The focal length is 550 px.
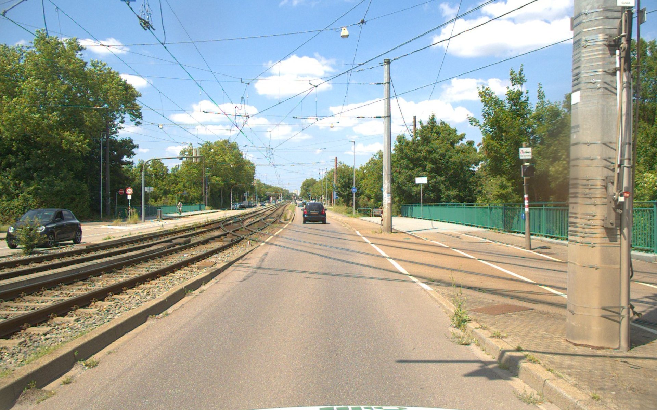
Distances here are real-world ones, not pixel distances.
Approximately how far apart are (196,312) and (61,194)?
52188mm

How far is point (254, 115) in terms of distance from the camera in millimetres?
26728

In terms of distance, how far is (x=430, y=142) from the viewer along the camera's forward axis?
181 feet

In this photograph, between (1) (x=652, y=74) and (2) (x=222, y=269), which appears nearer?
(2) (x=222, y=269)

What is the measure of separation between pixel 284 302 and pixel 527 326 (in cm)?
361

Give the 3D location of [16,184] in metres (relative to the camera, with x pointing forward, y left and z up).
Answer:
(53.71, 30.89, 1.61)

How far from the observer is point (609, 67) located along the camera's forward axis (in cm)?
572

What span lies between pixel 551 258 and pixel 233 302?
9.71 metres

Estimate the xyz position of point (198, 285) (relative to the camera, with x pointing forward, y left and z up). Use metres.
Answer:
(10.08, 2.47, -1.45)

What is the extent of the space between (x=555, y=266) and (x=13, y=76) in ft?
195

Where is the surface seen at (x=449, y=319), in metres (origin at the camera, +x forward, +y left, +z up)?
(7.35, -1.53, -1.50)

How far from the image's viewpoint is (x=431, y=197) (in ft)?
173

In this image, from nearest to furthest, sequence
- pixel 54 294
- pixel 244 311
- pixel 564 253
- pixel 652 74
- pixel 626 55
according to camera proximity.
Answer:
pixel 626 55 → pixel 244 311 → pixel 54 294 → pixel 564 253 → pixel 652 74

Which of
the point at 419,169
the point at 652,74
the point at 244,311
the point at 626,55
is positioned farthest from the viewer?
the point at 419,169

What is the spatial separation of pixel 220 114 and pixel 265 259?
13089 mm

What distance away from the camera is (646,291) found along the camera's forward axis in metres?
9.85

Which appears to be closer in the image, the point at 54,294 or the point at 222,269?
the point at 54,294

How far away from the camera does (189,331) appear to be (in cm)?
652

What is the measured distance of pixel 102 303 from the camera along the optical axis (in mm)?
8719

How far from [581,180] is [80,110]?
60.0 meters

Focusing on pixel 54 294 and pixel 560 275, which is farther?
pixel 560 275

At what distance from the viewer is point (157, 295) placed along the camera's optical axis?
890cm

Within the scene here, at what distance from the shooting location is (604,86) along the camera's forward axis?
5.73 meters
